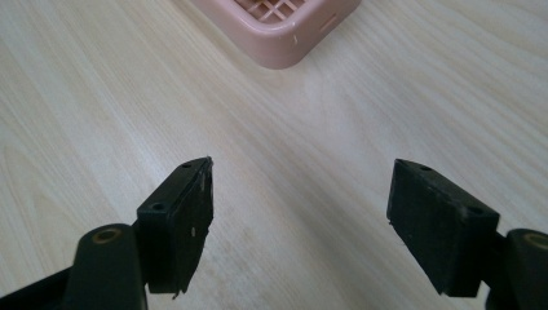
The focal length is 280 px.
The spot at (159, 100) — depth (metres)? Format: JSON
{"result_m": 0.182}

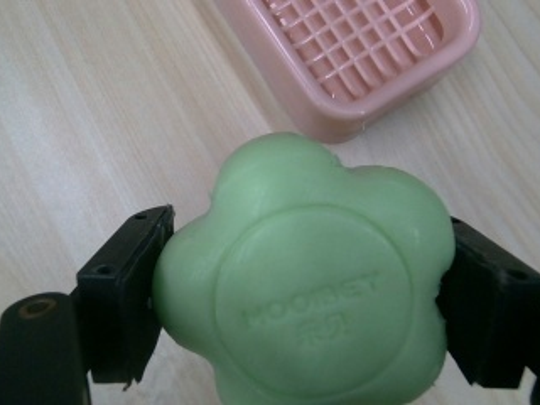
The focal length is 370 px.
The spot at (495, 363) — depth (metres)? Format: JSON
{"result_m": 0.070}

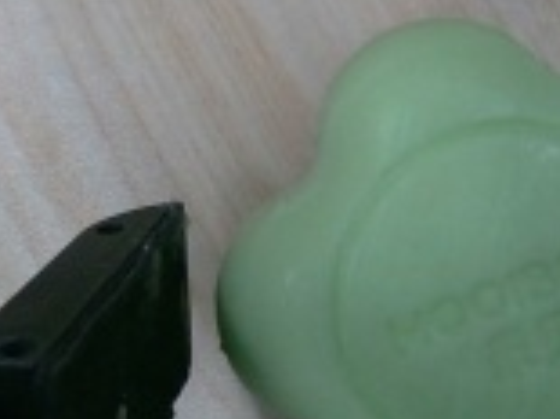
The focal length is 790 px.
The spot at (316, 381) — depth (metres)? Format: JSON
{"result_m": 0.088}

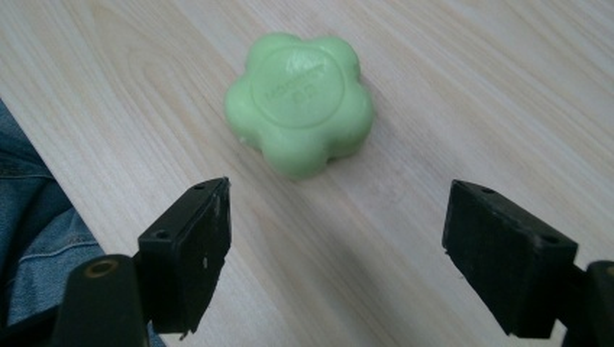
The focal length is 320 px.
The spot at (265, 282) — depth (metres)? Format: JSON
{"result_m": 0.147}

